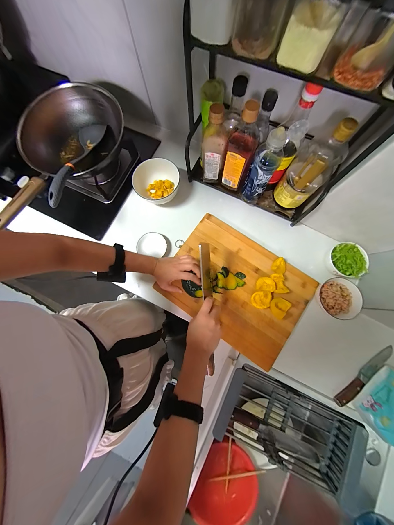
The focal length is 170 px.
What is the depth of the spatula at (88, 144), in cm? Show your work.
Endpoints: (103, 125), (49, 206)
Real size: about 28.9 cm
Size in the image = sqrt((103 - 49)^2 + (206 - 125)^2) = 97 px
Depth = focal length * real size / size in the image = 170 * 28.9 / 97 = 50.6 cm
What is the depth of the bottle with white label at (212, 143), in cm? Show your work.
Endpoints: (222, 103), (206, 182)
Real size: about 22.6 cm
Size in the image = sqrt((222 - 206)^2 + (182 - 103)^2) = 81 px
Depth = focal length * real size / size in the image = 170 * 22.6 / 81 = 47.4 cm
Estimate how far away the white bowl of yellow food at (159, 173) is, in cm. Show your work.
Endpoints: (131, 181), (179, 181)
Real size: about 16.3 cm
Size in the image = 179 - 131 = 48 px
Depth = focal length * real size / size in the image = 170 * 16.3 / 48 = 57.7 cm
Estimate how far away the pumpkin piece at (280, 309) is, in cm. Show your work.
Endpoints: (285, 299), (274, 316)
Real size: about 5.9 cm
Size in the image = sqrt((285 - 274)^2 + (316 - 299)^2) = 20 px
Depth = focal length * real size / size in the image = 170 * 5.9 / 20 = 50.2 cm
